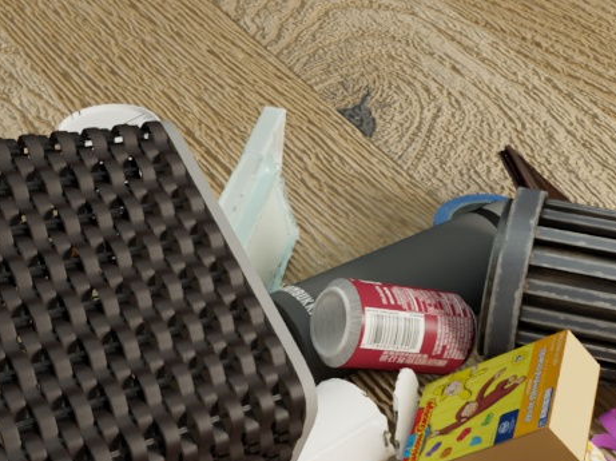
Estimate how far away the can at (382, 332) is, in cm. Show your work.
Edge pixels: (309, 322), (475, 331)
Real size across the view ≈ 12.1 cm
Size in the image = sqrt((475 - 309)^2 + (331 - 322)^2) = 166 px
Focal length ≈ 1230 px
Depth = focal length * real size / size in the image = 1230 * 12.1 / 166 = 89.7 cm
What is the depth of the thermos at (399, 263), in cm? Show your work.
Edge pixels: (275, 306), (504, 209)
Real size across the view ≈ 19.9 cm
Size in the image = sqrt((504 - 275)^2 + (306 - 209)^2) = 249 px
Depth = focal length * real size / size in the image = 1230 * 19.9 / 249 = 98.3 cm
